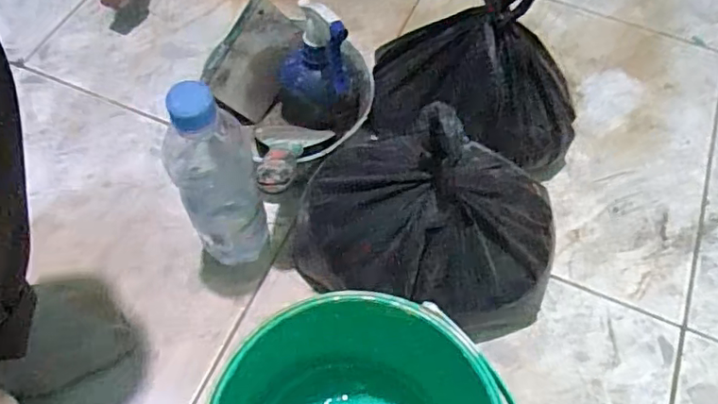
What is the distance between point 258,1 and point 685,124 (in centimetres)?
51.7

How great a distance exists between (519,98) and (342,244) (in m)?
0.23

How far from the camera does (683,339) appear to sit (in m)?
0.56

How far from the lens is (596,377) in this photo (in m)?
0.54

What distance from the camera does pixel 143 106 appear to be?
685mm

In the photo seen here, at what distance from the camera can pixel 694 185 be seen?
2.119ft

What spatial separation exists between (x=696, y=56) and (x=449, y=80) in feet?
1.30

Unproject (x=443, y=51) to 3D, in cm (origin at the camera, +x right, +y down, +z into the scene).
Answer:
(8.5, -15.2, 58.1)

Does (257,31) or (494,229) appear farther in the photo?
(257,31)

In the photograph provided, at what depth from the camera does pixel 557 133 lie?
0.60m

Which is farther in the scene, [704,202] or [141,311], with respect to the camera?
[704,202]

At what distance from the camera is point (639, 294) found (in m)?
0.58

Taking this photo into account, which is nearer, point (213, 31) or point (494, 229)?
point (494, 229)

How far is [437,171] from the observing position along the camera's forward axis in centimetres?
47.1

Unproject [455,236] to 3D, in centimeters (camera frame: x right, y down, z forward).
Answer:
(8.3, 2.9, 49.3)

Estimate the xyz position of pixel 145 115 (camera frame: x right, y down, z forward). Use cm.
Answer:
(-25.1, -10.2, 68.0)

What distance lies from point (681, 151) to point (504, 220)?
12.10 inches

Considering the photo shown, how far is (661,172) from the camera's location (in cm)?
65.3

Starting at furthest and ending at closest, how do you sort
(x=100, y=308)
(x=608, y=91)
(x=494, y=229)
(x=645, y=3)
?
(x=645, y=3)
(x=608, y=91)
(x=100, y=308)
(x=494, y=229)

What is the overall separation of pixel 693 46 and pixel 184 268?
0.69 meters

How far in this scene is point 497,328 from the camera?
555 mm

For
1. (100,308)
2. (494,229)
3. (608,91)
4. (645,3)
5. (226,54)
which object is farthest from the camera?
(645,3)

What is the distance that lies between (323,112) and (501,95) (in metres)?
0.19
